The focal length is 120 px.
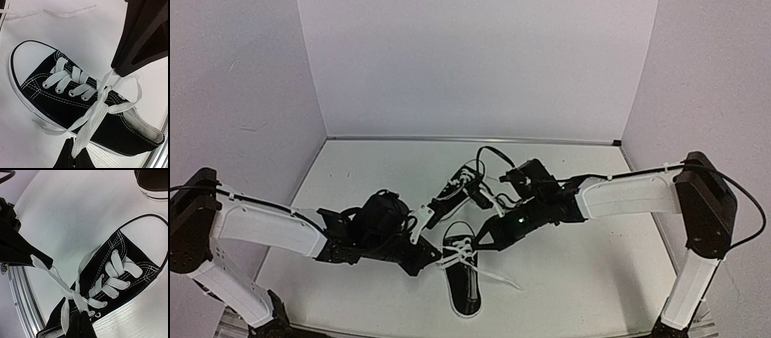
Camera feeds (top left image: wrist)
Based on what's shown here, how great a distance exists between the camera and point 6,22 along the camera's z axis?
18.8 centimetres

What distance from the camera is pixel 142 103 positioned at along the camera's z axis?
22.4cm

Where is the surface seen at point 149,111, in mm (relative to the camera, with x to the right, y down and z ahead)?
(139, 59, 224)

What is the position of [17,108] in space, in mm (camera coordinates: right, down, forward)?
(-96, 36, 152)

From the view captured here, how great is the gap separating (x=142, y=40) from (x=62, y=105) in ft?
0.368

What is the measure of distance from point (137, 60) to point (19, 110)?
163 mm

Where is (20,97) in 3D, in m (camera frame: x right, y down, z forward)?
(-0.085, 0.019, 0.144)

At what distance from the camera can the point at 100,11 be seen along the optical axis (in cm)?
28.2

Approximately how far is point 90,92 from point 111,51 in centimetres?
14.2

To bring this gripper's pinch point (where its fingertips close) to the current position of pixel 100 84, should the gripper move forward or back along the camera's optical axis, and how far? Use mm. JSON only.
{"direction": "forward", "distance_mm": 36}

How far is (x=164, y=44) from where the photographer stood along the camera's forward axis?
0.096m

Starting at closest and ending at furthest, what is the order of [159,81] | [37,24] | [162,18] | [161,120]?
[162,18]
[37,24]
[161,120]
[159,81]

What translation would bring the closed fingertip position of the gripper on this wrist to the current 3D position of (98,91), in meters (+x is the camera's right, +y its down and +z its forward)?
(0.022, -0.042, 0.030)

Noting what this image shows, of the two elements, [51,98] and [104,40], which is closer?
[51,98]

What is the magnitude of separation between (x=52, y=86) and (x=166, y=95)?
28.3 cm

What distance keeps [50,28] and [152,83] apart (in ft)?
0.840

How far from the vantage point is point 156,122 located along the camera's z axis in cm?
22.2

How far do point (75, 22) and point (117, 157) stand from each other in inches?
10.99

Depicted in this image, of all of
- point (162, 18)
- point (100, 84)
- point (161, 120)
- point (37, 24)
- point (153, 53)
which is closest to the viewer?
point (162, 18)

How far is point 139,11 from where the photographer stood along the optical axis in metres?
0.078

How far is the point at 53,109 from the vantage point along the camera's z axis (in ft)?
0.462

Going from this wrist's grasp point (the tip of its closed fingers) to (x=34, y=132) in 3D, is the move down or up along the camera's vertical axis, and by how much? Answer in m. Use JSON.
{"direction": "down", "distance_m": 0.019}

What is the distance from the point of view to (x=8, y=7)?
0.201 m

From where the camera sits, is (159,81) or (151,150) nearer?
(151,150)

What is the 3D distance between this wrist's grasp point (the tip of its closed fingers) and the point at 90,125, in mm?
19

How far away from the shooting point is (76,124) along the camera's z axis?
136mm

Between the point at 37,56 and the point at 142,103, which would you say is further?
the point at 142,103
